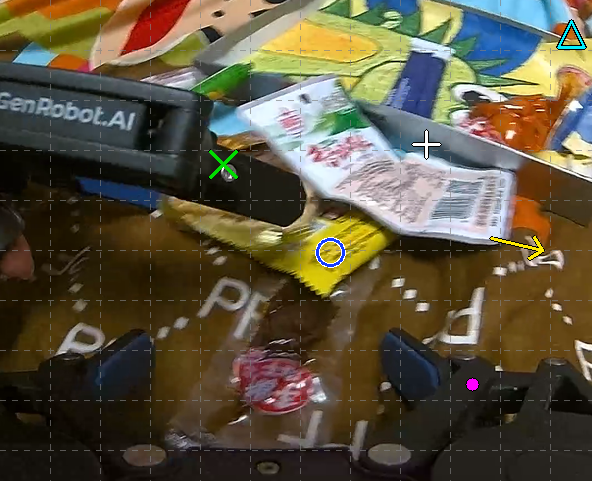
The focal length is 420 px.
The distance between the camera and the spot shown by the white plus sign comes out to 26.1 cm.
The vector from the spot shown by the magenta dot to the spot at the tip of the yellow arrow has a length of 13.4 cm.
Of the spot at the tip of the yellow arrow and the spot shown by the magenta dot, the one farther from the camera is the spot at the tip of the yellow arrow.
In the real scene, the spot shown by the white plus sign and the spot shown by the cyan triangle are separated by 31.0 cm, point to point.
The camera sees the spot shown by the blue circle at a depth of 18.4 cm.
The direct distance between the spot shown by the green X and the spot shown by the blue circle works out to 8.2 cm.
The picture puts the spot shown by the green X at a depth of 11.6 cm.
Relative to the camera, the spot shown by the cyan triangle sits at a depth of 36.2 cm.
